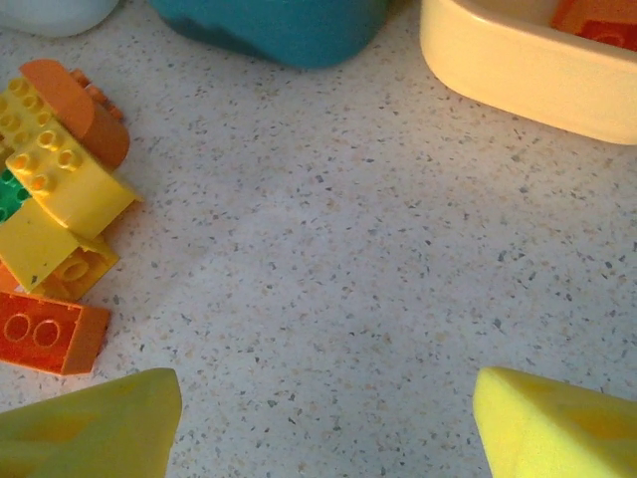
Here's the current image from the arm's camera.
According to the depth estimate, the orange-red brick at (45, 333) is 180 mm from the camera.
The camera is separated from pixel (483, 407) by 89 mm.
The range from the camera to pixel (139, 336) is 196 mm.
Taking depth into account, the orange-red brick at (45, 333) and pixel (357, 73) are 208 mm apart.
